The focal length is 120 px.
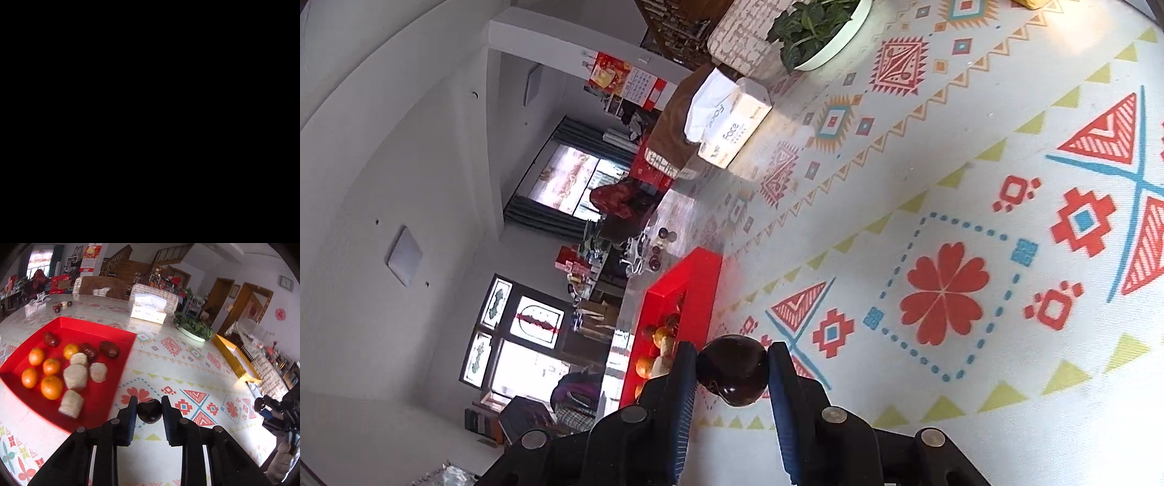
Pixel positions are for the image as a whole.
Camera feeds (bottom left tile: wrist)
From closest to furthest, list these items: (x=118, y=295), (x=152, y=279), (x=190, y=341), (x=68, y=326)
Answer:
(x=68, y=326)
(x=190, y=341)
(x=118, y=295)
(x=152, y=279)

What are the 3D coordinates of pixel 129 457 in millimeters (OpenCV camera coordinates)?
(-25, 113, 112)

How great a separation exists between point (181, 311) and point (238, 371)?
13.194 feet

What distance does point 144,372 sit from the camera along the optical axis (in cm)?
22.9

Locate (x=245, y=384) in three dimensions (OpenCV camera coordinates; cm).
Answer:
(41.1, 6.5, 36.4)

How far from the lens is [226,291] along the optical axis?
2206mm

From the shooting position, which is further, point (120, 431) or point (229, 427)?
point (229, 427)

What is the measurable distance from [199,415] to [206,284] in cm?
496.4

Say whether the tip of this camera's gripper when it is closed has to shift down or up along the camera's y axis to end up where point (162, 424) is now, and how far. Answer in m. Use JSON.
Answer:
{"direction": "down", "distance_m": 0.050}

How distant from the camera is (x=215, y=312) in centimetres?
274.2

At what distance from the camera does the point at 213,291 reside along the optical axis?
2.750 m

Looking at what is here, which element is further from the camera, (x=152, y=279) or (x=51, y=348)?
(x=152, y=279)

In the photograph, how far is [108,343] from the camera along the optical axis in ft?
0.696

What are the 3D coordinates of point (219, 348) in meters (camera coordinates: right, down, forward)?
(0.363, -0.110, 0.518)

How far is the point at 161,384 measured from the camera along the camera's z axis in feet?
0.721

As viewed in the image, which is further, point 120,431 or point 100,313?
point 100,313

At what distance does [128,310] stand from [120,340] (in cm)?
28.4

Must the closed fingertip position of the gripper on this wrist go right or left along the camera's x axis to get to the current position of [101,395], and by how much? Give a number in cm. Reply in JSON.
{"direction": "left", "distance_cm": 7.4}

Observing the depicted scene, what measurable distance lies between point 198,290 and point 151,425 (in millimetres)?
5352

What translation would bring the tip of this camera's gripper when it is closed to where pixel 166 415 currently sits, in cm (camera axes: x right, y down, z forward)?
(1.4, 0.3, -4.3)

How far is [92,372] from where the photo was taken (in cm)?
16.3

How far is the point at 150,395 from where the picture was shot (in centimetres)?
19.4

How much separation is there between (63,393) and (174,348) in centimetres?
30.8

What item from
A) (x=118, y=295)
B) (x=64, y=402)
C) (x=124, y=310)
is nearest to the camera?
(x=64, y=402)

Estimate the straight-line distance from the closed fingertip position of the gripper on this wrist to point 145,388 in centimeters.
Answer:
7.2

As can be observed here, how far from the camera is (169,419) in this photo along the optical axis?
81 millimetres

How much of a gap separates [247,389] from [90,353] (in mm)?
545
